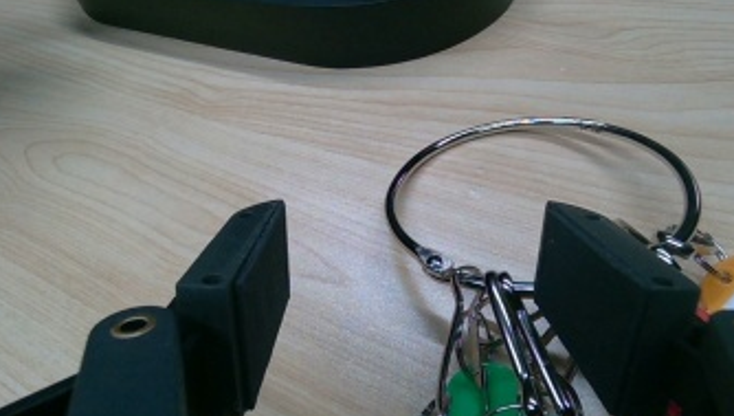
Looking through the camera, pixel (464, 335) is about 116 mm away.
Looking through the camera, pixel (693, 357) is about 64 mm away.
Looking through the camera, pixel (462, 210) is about 159 mm away.
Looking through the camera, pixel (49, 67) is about 267 mm away.
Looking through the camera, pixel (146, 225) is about 178 mm away.
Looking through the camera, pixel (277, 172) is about 185 mm away.
